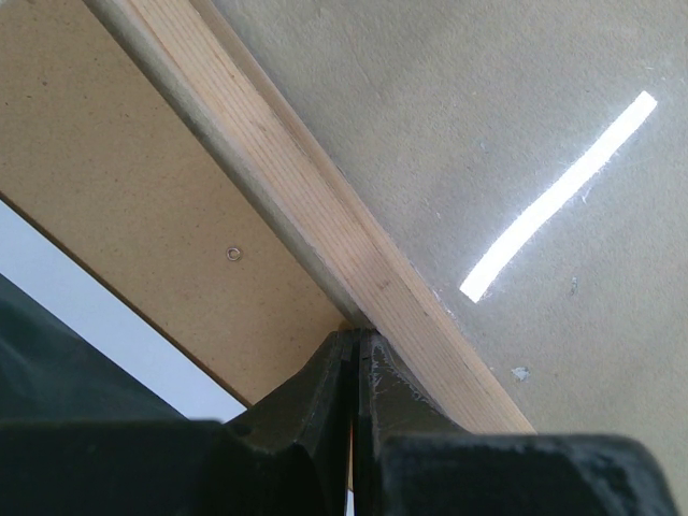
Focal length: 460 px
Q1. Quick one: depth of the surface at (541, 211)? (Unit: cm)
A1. 15.1 centimetres

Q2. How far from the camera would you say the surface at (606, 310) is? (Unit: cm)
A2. 15.9 centimetres

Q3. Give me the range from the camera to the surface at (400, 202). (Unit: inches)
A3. 5.8 inches

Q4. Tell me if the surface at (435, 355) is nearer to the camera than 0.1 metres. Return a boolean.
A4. false

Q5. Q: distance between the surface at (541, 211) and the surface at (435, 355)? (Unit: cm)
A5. 6.1 centimetres

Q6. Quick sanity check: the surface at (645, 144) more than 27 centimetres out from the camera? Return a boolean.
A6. false

